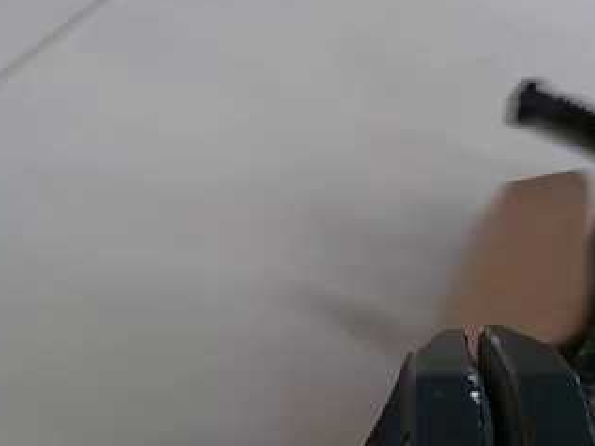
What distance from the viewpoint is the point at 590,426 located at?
0.064 metres

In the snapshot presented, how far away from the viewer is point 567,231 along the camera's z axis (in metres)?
0.141

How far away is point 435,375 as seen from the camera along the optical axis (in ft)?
0.243

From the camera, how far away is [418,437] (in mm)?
65

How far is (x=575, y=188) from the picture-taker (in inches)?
5.72

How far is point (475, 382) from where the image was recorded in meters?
0.073

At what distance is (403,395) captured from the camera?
76mm

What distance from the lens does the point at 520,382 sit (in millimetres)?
70
